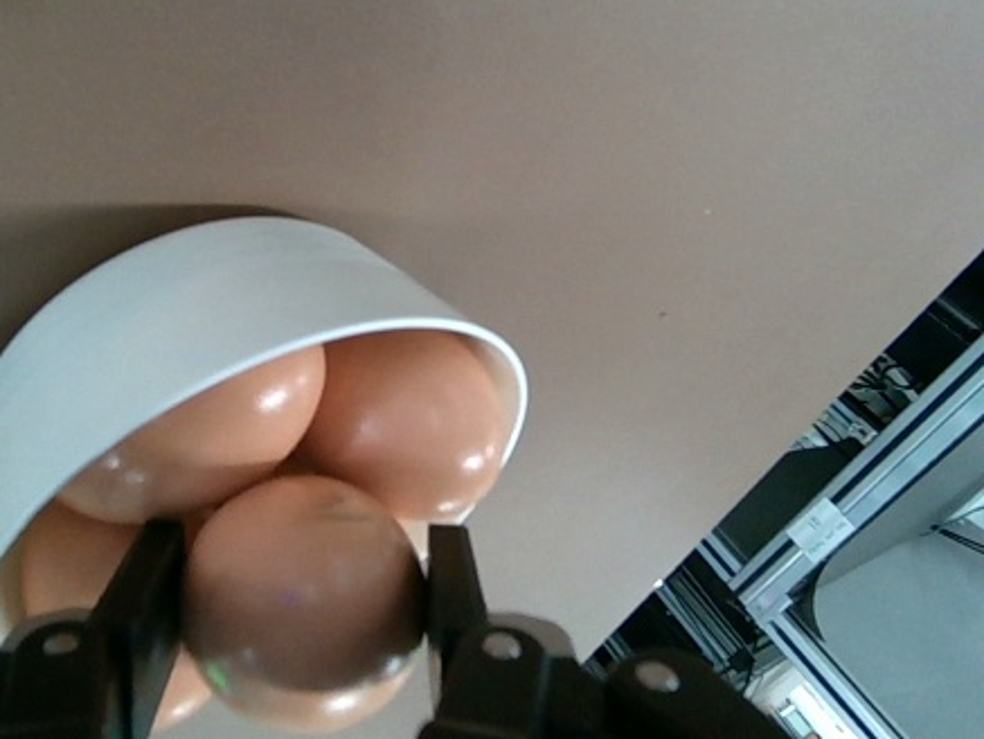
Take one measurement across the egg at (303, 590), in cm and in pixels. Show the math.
Real size ≈ 3.9 cm
Edges: (297, 727), (309, 475)
Size in pixels = √((309 - 297)² + (727 - 475)²) = 252 px
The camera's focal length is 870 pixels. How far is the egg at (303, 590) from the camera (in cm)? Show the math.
Distance from the camera = focal length × real size / size in pixels = 870 × 3.9 / 252 = 13.5 cm
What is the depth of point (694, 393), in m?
0.383
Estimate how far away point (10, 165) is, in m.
0.142
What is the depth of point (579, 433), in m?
0.343
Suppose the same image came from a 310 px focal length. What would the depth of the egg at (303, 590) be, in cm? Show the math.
Distance from the camera = focal length × real size / size in pixels = 310 × 3.9 / 252 = 4.8 cm
